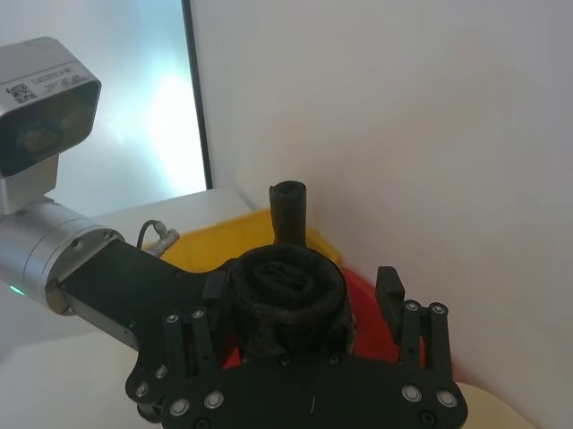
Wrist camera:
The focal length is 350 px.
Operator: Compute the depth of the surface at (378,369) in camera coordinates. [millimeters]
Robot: Depth: 110 mm.
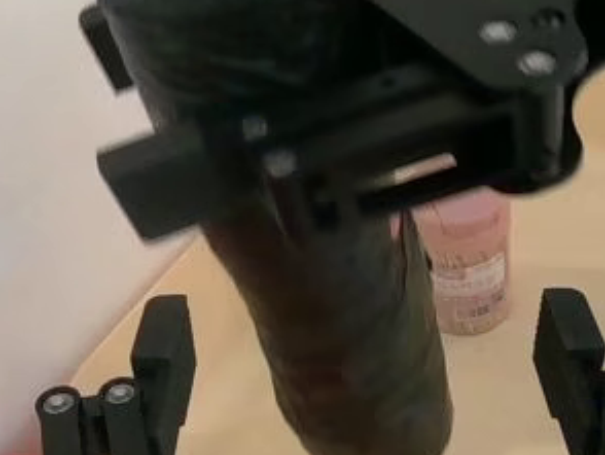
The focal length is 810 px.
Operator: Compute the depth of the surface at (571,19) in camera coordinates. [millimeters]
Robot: Depth: 118 mm.
